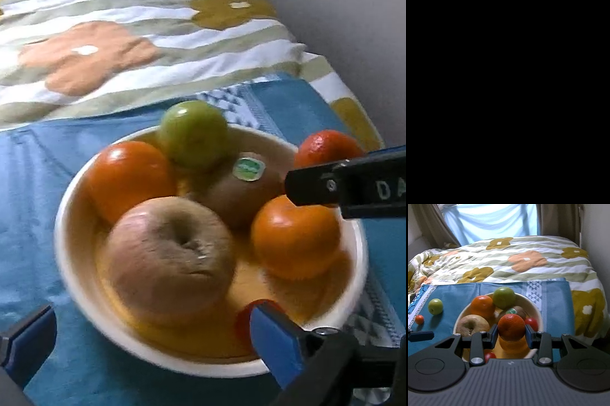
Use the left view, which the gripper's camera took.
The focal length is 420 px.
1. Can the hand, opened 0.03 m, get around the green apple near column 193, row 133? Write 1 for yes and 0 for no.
0
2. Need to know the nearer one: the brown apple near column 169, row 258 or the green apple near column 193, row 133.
brown apple
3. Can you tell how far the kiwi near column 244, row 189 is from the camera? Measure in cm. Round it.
27
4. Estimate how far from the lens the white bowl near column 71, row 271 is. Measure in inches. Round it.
9
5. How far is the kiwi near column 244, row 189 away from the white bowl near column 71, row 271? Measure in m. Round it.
0.12
